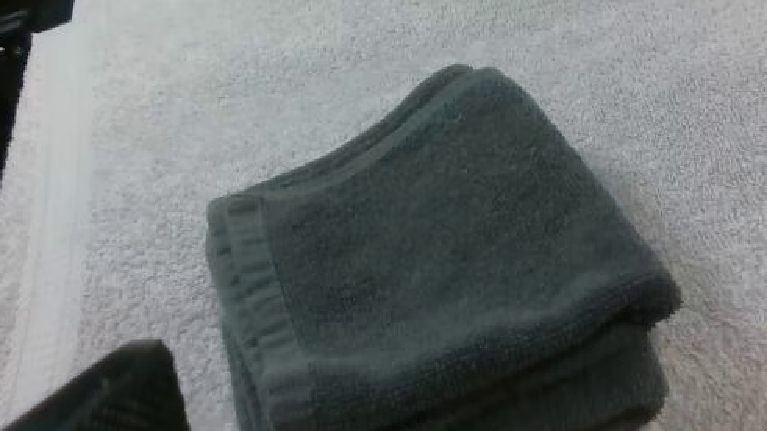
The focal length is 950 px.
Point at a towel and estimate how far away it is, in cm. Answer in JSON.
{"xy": [441, 277], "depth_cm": 33.6}
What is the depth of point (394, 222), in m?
0.363
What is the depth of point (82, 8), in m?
0.594
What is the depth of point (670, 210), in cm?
39.7
